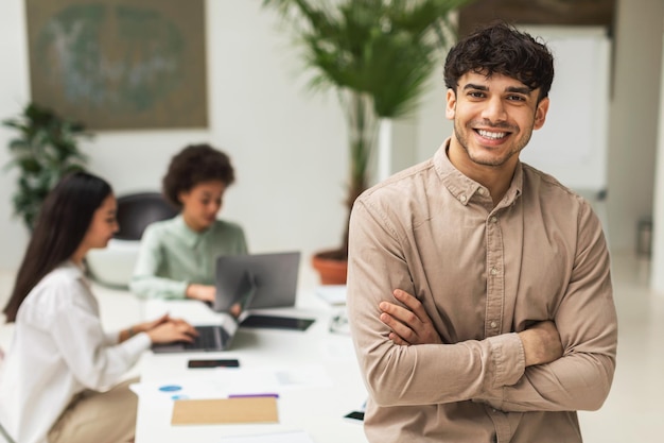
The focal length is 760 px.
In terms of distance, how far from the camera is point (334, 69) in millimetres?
4367

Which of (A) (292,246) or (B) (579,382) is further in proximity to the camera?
(A) (292,246)

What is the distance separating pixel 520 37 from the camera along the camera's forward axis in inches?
62.4

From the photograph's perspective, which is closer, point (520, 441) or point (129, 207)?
point (520, 441)

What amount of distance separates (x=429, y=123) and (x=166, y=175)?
2488 mm

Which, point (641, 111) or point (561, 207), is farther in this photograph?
point (641, 111)

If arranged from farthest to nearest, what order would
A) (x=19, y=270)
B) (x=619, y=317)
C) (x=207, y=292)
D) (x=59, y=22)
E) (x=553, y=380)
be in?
(x=59, y=22) → (x=619, y=317) → (x=207, y=292) → (x=19, y=270) → (x=553, y=380)

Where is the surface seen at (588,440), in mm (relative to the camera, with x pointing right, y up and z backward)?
(741, -632, -2193)

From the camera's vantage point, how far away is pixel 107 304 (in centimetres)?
556

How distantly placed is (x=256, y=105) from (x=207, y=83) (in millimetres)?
489

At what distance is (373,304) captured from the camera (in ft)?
5.35

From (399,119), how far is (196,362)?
296 cm

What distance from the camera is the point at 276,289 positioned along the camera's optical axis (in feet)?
9.97

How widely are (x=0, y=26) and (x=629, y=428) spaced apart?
5897 millimetres

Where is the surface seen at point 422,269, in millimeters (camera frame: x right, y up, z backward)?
(195, -103, -1631)

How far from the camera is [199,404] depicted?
6.70ft

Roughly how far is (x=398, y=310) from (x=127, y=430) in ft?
4.14

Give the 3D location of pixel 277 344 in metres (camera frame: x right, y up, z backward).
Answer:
(-0.19, -0.43, -2.64)

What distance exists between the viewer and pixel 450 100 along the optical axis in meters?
1.69

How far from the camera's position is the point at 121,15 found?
21.7ft

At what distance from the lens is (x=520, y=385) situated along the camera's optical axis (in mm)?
1612

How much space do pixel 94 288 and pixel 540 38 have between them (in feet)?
16.7

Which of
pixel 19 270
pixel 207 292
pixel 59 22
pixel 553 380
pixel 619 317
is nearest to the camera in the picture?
pixel 553 380
